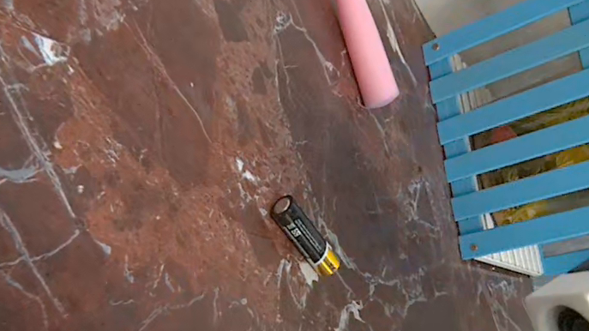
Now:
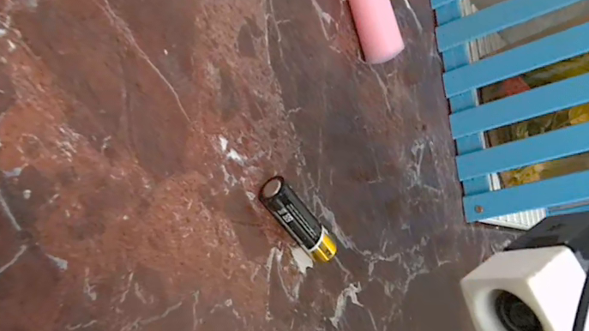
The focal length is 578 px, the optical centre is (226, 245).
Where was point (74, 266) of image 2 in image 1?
[116, 252]
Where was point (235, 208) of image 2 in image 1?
[249, 221]
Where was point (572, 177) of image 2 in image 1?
[559, 216]
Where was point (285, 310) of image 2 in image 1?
[294, 316]
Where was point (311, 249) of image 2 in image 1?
[316, 263]
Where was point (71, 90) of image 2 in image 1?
[116, 109]
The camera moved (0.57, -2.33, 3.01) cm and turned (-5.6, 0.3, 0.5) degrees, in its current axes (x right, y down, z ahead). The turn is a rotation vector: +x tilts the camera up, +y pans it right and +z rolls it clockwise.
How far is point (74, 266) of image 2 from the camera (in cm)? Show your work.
In image 1: (116, 252)
Lens distortion: small
Corrected for the turn = (116, 252) rotated by (5.6, -0.3, -0.5) degrees = (112, 196)
Disparity in y = 196 − 266 = -70 px
Pixels from centre = 196 − 245 = -49 px
Depth = (focal length × move down − pixels from centre × move ahead) / disparity = (578 × (-2.33) − (-49) × 3.01) / (-70) = (-1346.74 − (-147.49)) / (-70) = -1199.25 / (-70) = 17.1 cm
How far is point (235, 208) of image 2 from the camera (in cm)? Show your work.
In image 1: (249, 221)
Lens distortion: small
Corrected for the turn = (249, 221) rotated by (5.6, -0.3, -0.5) degrees = (246, 164)
Disparity in y = 164 − 208 = -44 px
Pixels from centre = 164 − 245 = -81 px
Depth = (focal length × move down − pixels from centre × move ahead) / disparity = (578 × (-2.33) − (-81) × 3.01) / (-44) = (-1346.74 − (-243.81)) / (-44) = -1102.93 / (-44) = 25.1 cm
